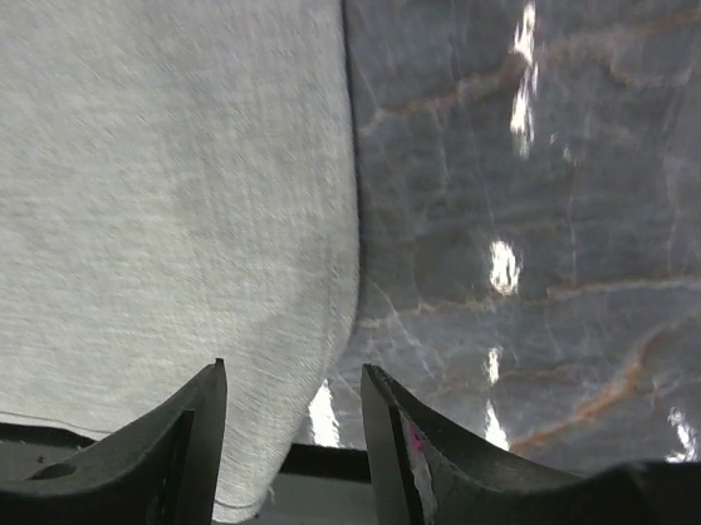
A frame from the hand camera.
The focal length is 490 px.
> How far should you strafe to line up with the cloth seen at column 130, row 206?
left 6.0 cm
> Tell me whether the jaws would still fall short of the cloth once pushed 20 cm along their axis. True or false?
false
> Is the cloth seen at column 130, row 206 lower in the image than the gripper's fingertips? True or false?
false
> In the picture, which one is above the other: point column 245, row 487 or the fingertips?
the fingertips
